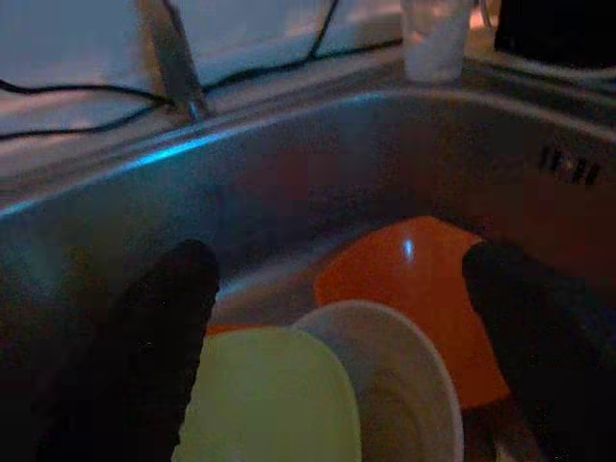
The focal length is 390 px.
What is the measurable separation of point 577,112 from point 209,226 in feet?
1.028

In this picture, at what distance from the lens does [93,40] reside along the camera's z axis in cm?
32.7

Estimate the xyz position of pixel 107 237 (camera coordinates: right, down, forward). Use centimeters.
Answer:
(-16.4, 0.3, 31.8)

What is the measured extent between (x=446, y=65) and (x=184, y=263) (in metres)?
0.358

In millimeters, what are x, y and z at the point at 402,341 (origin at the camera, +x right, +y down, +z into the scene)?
(58, 67, 243)

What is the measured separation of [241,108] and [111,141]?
0.115 meters

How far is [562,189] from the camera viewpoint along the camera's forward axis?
0.985ft

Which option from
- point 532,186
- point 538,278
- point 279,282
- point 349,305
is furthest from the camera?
point 279,282

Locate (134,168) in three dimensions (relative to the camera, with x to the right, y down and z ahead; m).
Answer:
(-0.138, -0.051, 0.309)

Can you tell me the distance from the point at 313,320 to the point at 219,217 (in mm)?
145

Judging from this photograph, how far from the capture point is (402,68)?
395 millimetres

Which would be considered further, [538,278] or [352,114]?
[352,114]

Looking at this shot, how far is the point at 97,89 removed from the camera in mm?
341

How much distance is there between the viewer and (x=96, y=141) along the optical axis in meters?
0.338

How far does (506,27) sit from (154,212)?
0.370 metres

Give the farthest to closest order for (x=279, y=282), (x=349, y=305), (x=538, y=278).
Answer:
(x=279, y=282) > (x=349, y=305) > (x=538, y=278)

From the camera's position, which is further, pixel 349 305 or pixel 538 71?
pixel 538 71

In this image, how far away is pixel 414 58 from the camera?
362 millimetres

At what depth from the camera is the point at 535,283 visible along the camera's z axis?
0.075 m

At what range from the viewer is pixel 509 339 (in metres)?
0.082

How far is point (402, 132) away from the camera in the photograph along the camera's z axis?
1.236ft

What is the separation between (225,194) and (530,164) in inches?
10.18

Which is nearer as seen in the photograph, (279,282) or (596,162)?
(596,162)
